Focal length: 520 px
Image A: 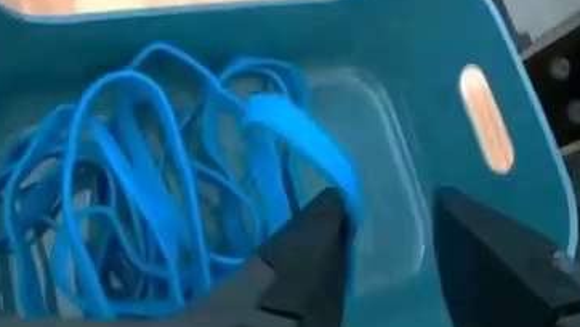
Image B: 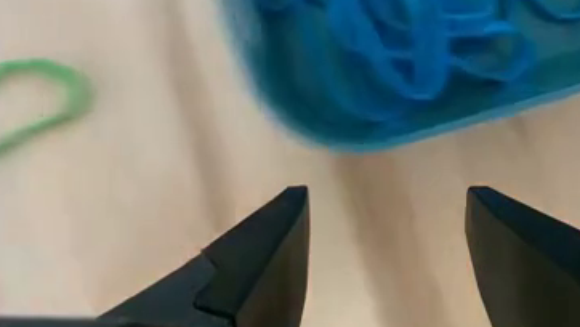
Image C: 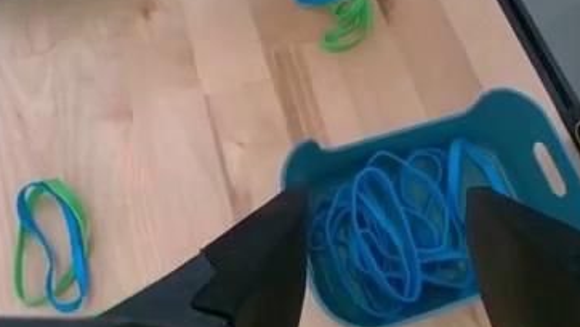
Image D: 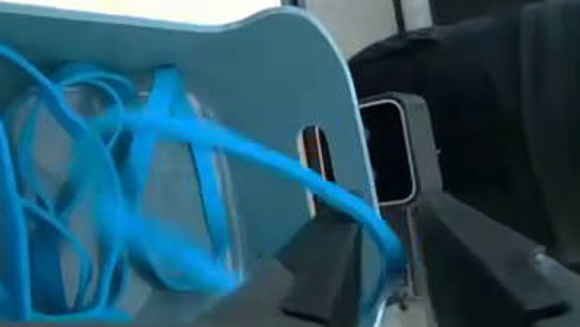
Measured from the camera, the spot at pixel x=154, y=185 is 0.17 m away.
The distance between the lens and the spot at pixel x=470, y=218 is 0.09 m.
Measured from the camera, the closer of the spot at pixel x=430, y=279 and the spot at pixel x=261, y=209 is the spot at pixel x=430, y=279.
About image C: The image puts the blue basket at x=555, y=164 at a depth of 0.28 m.
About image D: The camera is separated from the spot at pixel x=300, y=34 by 0.15 m.
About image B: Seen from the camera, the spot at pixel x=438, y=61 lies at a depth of 0.16 m.
